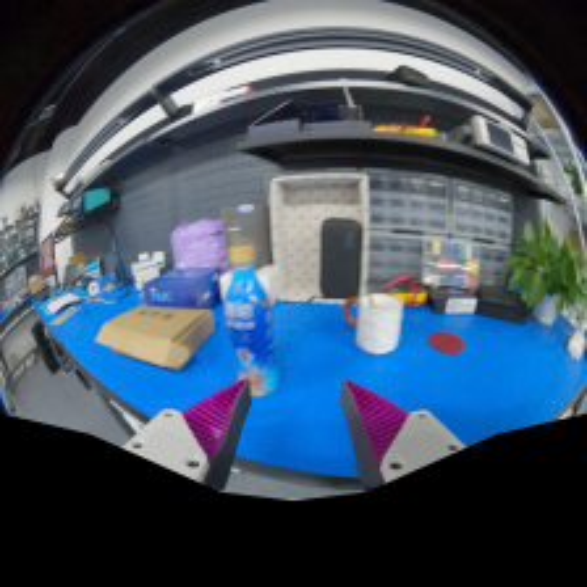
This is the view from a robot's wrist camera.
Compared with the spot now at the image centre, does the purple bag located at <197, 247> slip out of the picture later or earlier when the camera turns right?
earlier
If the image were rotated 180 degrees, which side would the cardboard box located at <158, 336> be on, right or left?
right
